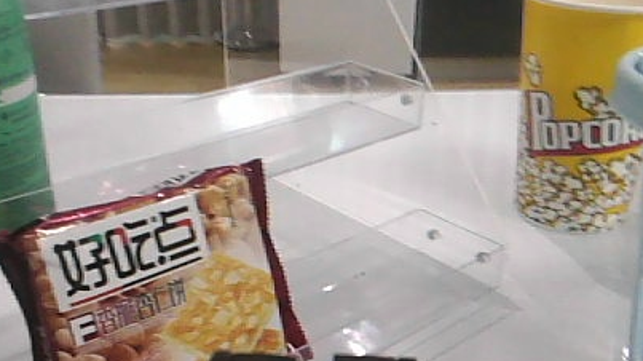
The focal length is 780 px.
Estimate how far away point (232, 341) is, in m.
0.41
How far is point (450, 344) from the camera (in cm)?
48.9
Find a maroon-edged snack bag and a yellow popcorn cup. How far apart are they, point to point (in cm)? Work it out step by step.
Maroon-edged snack bag: at (142, 285), depth ≈ 37.1 cm
Yellow popcorn cup: at (578, 160), depth ≈ 58.9 cm
Difference across the image ≈ 29.0 cm
Depth difference = 58.9 - 37.1 = 21.8 cm
Distance = √(difference across the image² + depth difference²) = √(29.0² + 21.8²) = 36.3 cm
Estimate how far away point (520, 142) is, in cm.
62.8
